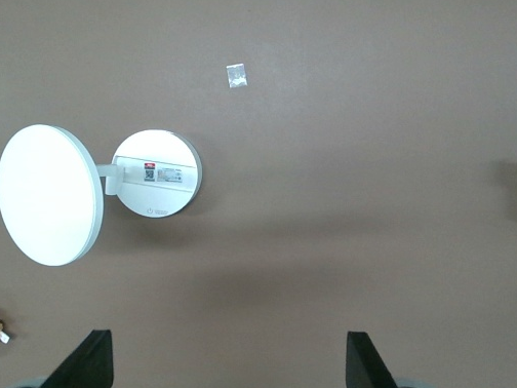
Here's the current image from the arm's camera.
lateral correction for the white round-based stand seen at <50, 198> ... left
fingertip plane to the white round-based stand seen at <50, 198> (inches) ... 6.3
